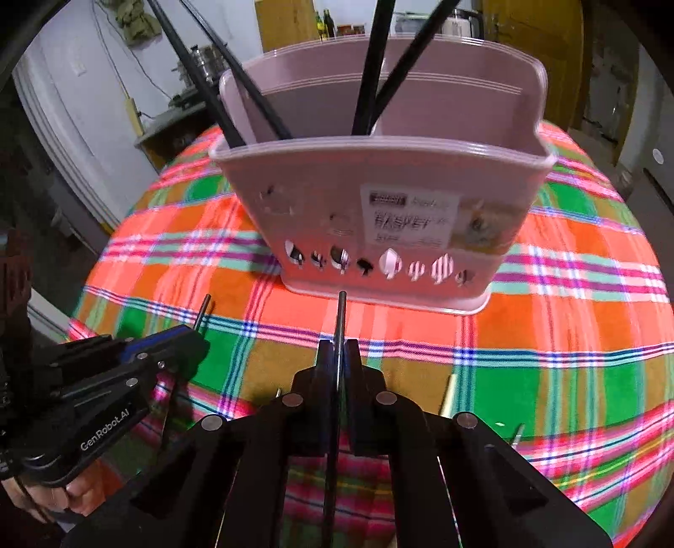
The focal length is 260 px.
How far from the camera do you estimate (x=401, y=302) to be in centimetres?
15.9

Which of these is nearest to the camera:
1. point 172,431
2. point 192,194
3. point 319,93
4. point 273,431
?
point 273,431

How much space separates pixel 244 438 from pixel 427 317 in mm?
125

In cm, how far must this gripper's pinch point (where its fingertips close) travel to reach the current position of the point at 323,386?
4.3

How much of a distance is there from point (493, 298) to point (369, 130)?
13.1cm

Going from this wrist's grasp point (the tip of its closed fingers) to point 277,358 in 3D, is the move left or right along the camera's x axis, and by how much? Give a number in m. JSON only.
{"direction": "left", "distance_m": 0.037}

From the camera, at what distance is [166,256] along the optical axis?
227 mm

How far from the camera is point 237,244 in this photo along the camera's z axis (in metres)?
0.21

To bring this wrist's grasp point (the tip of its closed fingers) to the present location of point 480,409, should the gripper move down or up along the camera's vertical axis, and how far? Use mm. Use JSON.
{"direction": "down", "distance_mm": 34}

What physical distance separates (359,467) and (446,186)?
140mm

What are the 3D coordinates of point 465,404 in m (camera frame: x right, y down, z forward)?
(0.072, 0.067, 0.119)

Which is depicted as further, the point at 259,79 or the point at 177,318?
the point at 177,318

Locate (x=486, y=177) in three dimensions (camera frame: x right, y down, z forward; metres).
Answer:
(0.051, -0.036, 0.072)

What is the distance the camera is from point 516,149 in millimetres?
83

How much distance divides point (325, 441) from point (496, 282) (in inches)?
5.97

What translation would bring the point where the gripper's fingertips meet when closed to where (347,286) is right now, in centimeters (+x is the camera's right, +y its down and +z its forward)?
(0.7, -3.4, 3.5)

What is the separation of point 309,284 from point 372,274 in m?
0.05

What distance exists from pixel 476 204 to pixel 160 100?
178.7 centimetres

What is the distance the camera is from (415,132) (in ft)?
0.35

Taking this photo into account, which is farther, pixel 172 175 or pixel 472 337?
pixel 172 175

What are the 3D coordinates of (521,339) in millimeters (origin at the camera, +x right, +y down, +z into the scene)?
(117, 36, 129)

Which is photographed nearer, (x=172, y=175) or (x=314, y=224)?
(x=314, y=224)

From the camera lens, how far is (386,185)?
0.09 m

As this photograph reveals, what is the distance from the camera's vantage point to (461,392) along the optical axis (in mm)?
124

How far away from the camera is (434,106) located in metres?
0.09

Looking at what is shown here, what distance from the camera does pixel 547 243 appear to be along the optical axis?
6.17 inches

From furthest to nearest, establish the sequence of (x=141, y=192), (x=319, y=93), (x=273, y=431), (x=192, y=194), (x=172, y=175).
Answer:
(x=141, y=192)
(x=172, y=175)
(x=192, y=194)
(x=319, y=93)
(x=273, y=431)
